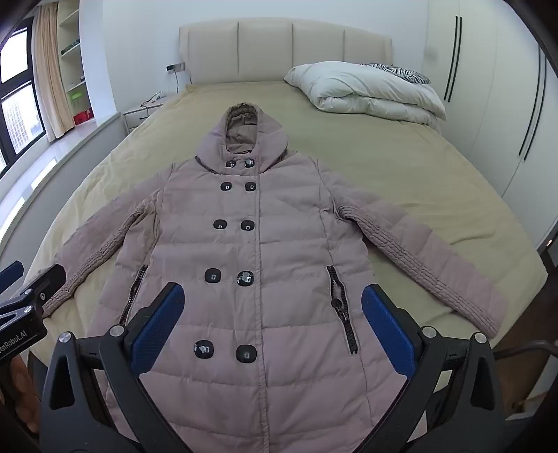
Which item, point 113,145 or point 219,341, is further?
point 113,145

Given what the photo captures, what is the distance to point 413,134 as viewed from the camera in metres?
1.00

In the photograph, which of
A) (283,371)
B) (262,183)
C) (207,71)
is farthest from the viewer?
(207,71)

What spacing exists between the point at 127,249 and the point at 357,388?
0.50 metres

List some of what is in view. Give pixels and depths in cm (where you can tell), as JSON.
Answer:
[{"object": "zebra pillow", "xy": [398, 72]}, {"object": "padded headboard", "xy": [279, 52], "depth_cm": 156.2}, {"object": "dusty-pink hooded puffer coat", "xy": [258, 244], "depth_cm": 42.3}]

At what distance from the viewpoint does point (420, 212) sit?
1.771 feet

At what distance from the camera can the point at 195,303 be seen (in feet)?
1.07

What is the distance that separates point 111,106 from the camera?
57.56 inches

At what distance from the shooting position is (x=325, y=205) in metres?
0.49

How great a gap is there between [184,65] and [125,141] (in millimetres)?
1473

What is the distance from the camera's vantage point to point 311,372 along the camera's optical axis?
25.5cm

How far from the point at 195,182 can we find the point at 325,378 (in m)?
0.54

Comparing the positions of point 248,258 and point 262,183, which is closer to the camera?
point 248,258

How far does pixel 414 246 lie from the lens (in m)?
0.41

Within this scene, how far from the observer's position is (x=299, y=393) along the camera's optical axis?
0.23 m

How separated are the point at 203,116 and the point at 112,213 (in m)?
0.80

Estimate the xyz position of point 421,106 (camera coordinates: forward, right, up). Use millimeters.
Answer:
(1063, 1008, 844)

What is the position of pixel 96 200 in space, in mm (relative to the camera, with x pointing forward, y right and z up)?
(569, -617, 101)
